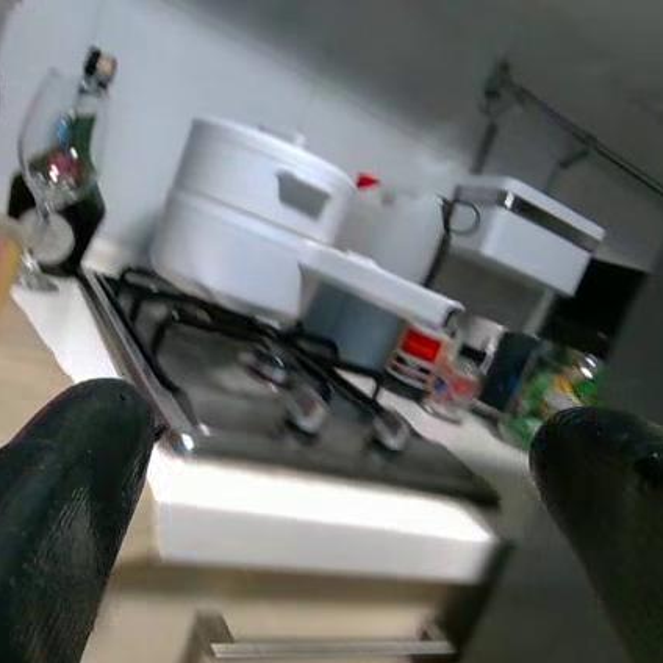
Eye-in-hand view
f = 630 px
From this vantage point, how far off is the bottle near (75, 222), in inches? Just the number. 25.9
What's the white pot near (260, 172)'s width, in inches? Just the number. 3.0
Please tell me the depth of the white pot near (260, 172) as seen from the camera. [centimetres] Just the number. 60.8
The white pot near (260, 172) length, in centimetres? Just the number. 17.5
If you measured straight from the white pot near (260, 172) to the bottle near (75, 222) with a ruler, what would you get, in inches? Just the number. 8.1
